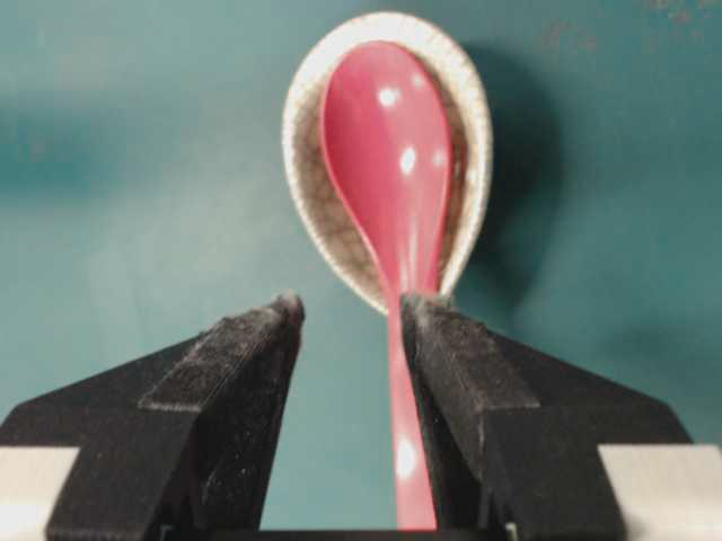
Relative to the camera, the spoon at (395,191) sits at a depth of 22.4 cm.
In this image, the depth of the surface at (398,366) is roughly 20.2 cm.
From the lens, the surface at (95,272) is about 28.0 cm away.
